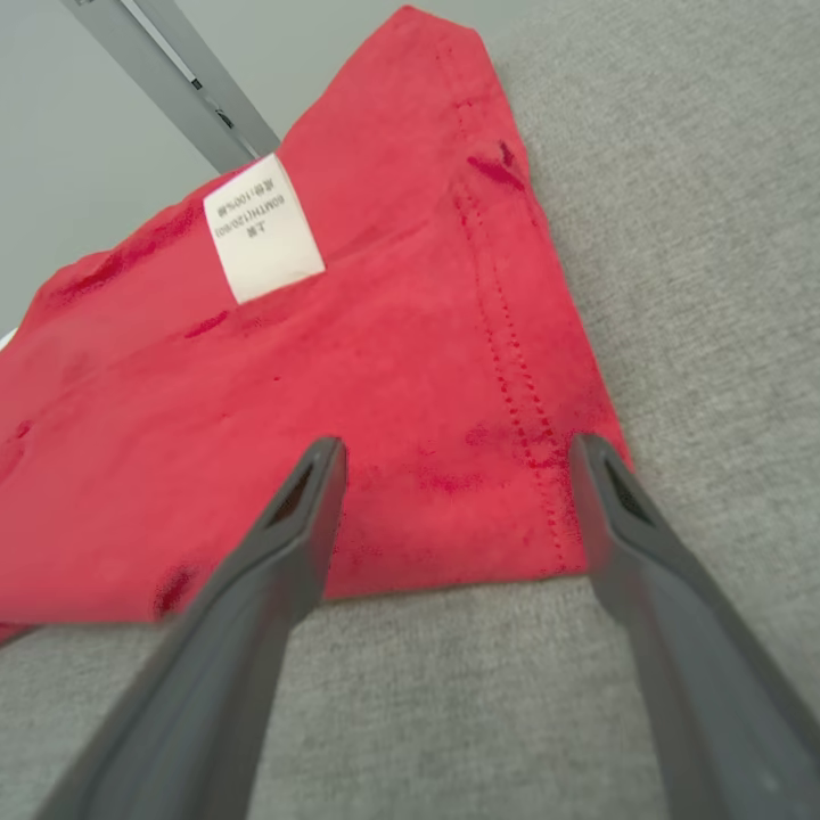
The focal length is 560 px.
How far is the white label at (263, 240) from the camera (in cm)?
14.8
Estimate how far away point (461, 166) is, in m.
0.157
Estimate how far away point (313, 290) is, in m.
0.158
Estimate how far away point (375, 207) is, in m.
0.175
